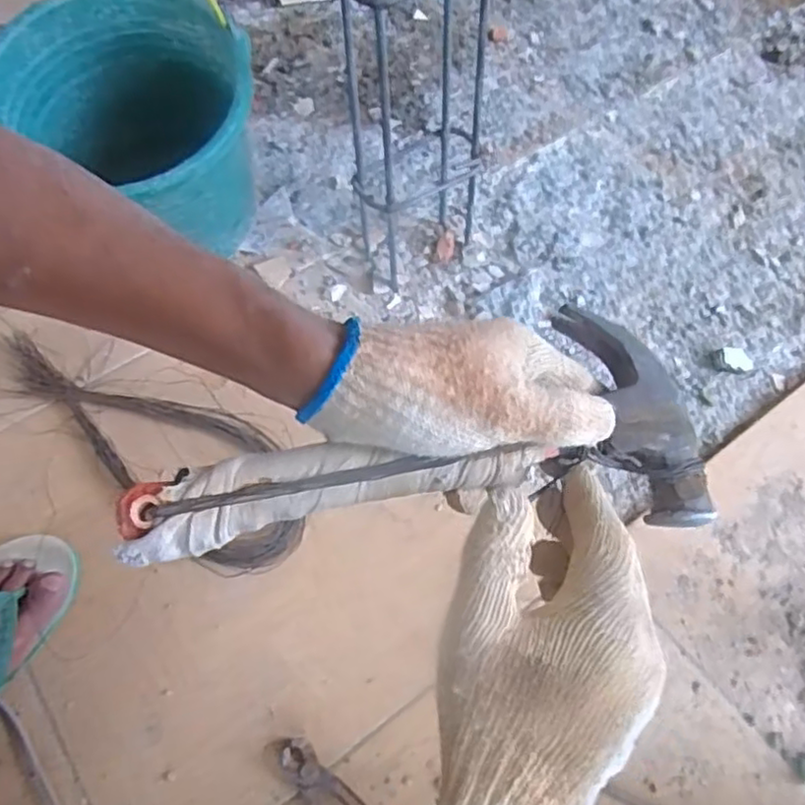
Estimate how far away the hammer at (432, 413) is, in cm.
33.4
